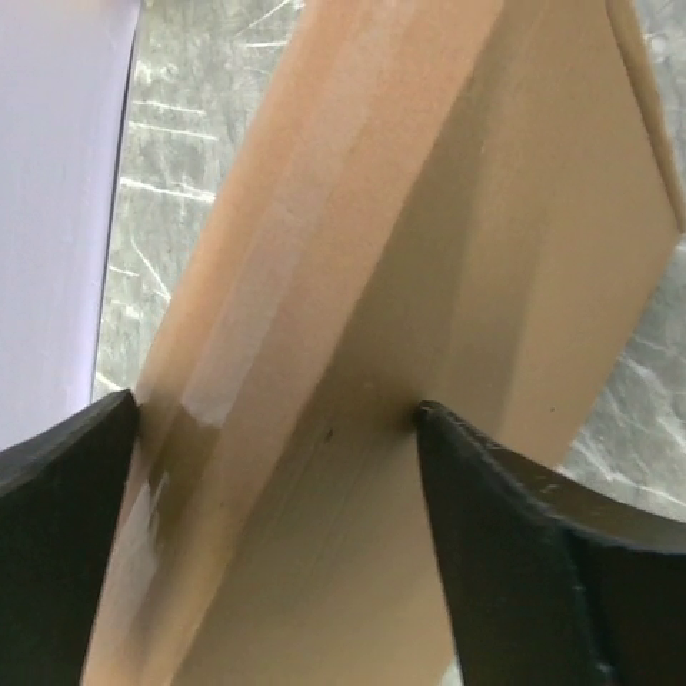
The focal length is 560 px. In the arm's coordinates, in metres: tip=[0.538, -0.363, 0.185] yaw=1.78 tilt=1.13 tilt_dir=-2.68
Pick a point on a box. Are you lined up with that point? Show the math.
Box: pixel (448, 220)
Going straight down, the gripper lands at: (278, 413)
Error right in the picture ≈ 0.050 m
Error up in the picture ≈ 0.041 m
Picture right, in the arm's axes = (cos(yaw), sin(yaw)) = (cos(1.78), sin(1.78)) = (-0.208, 0.978)
Picture up, in the arm's axes = (-sin(yaw), cos(yaw)) = (-0.978, -0.208)
Move = error right · picture right + error up · picture up = 0.050 · (-0.208, 0.978) + 0.041 · (-0.978, -0.208) = (-0.050, 0.040) m
Target = tip + move = (0.538, -0.363) + (-0.050, 0.040) = (0.488, -0.323) m
Length of the move = √((-0.050)² + 0.040²) = 0.064 m
Lined up (within 0.02 m)? 0.064 ≥ 0.02, so no
